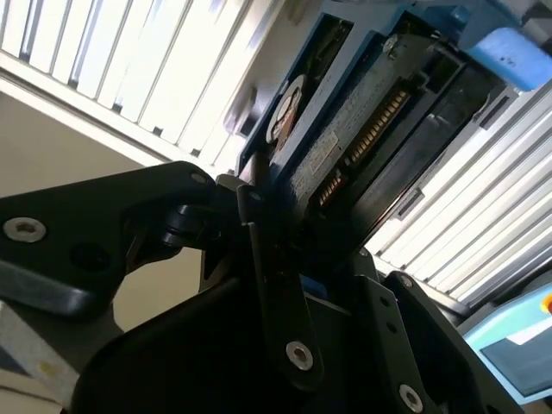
Operator: Q: distance between the surface at (59, 316) and the surface at (83, 137) (m)?
Robot: That's roughly 0.320 m.
Operator: Report the point-to-point distance between the surface at (105, 134) and the surface at (382, 358). (Unit: m)
Robot: Roughly 0.330 m in a straight line.
Operator: I'm checking: the surface at (406, 77) further than 0.2 m from the camera?
Robot: Nope
Operator: So how far away from us is the surface at (105, 134) in this picture (m)?
Robot: Looks like 0.328 m.
Operator: Say which is nearer to the lens: the surface at (382, 358) or the surface at (83, 137).
Robot: The surface at (382, 358) is in front.
Operator: I'm wondering how far the surface at (164, 326) is from the surface at (240, 282). (Unit: m)
Robot: I get 0.024 m.
